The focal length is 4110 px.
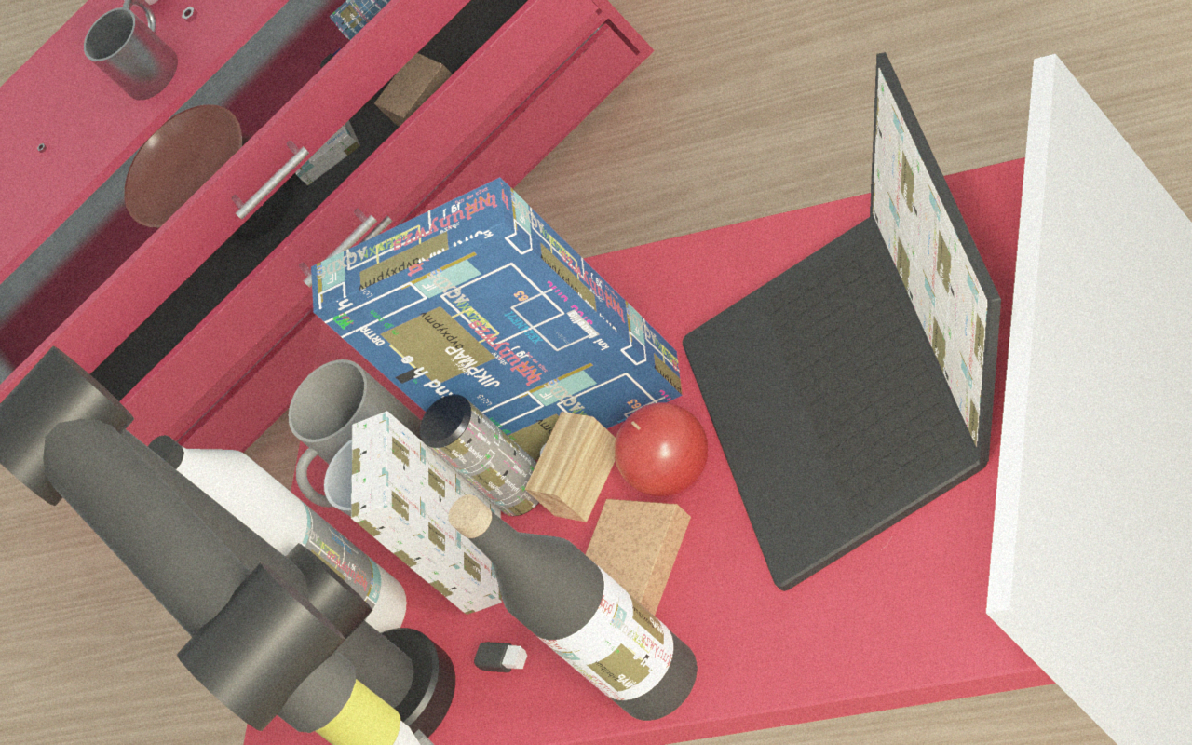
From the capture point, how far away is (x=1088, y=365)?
11.029ft

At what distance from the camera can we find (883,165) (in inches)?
137.64

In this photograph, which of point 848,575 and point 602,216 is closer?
point 848,575

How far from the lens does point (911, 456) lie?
11.201 feet

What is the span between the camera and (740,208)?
4.97m

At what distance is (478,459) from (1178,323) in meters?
0.62

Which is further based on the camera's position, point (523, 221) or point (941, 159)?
point (941, 159)

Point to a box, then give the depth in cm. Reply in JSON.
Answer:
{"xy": [416, 510], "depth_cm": 351.3}

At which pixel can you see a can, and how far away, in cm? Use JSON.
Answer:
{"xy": [480, 453], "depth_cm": 356.2}

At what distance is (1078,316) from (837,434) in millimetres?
240

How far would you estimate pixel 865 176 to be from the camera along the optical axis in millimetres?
4888

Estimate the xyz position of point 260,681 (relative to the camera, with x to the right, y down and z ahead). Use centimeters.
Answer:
(-24.7, 22.7, 302.2)

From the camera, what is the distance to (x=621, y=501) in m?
3.55

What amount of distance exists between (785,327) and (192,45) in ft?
5.05

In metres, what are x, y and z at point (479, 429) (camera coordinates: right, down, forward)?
(-0.101, 0.050, 3.554)

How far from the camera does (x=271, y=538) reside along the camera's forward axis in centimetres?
351.4

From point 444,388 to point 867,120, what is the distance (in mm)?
1473

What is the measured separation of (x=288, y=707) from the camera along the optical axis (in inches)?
120.47
